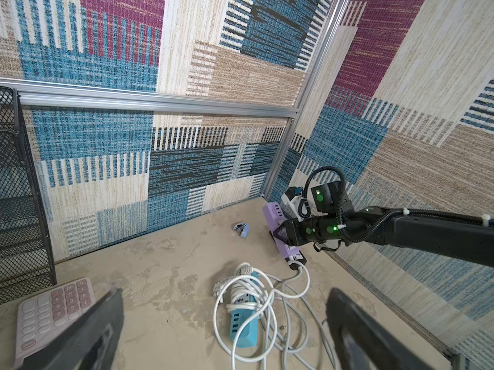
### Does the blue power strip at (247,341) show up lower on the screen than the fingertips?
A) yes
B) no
A) yes

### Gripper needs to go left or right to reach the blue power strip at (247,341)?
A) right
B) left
A) right

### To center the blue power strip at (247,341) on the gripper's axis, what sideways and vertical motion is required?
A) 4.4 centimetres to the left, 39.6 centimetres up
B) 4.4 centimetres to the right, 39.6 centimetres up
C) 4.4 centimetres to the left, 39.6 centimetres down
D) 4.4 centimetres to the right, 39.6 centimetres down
D) 4.4 centimetres to the right, 39.6 centimetres down

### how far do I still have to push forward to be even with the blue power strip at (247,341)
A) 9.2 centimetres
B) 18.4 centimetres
B) 18.4 centimetres

